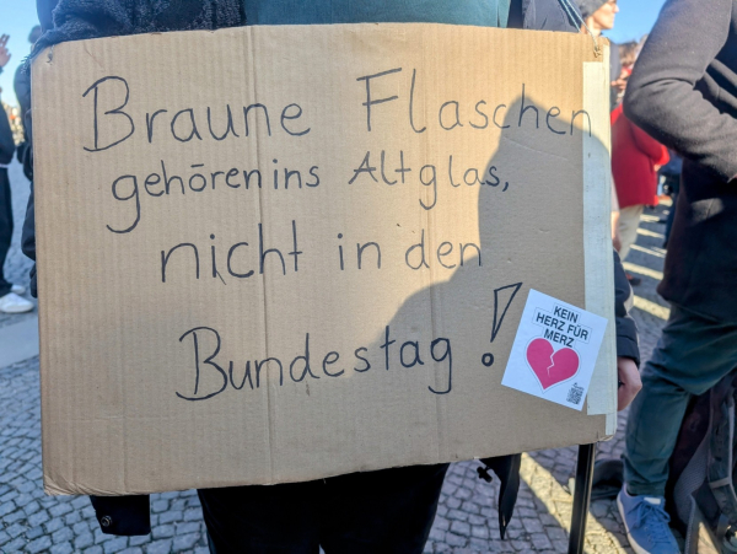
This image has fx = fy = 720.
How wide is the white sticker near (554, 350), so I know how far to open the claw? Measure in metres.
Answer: approximately 0.094 m
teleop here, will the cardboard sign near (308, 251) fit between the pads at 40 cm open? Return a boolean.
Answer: false
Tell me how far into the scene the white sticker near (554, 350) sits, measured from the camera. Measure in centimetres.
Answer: approximately 80.1 cm
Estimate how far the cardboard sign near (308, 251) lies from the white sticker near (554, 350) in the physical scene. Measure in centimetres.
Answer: approximately 29.6 cm
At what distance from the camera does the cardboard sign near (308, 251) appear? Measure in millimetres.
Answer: approximately 753 mm
